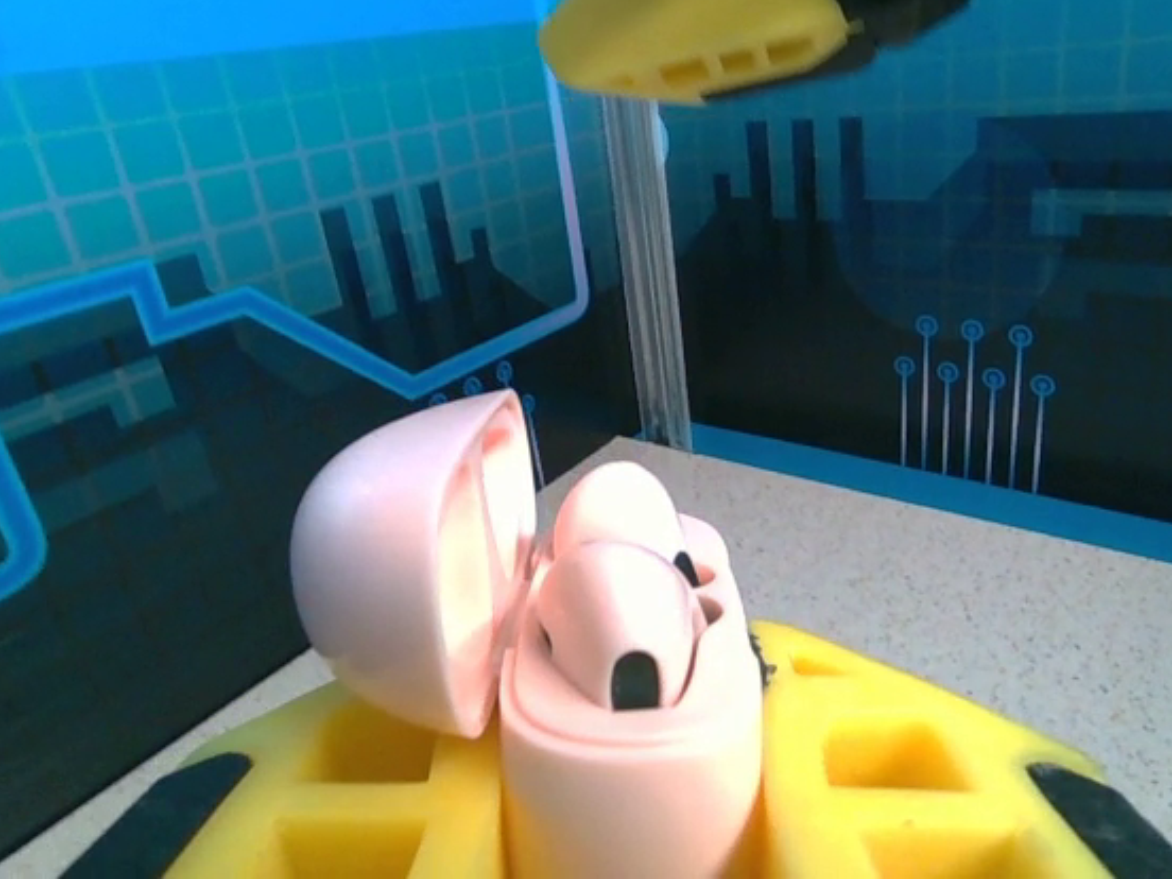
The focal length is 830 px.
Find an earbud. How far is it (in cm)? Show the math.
Location: (621, 618)
Edge pixels: (537, 603), (693, 646)
Size in the image = sqrt((693 - 537)**2 + (646 - 603)**2) = 162 px
Real size ~ 1.2 cm
Depth = focal length * real size / size in the image = 830 * 1.2 / 162 = 6.1 cm
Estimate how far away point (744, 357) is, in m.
0.813
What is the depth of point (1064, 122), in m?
0.566
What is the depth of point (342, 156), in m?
0.571
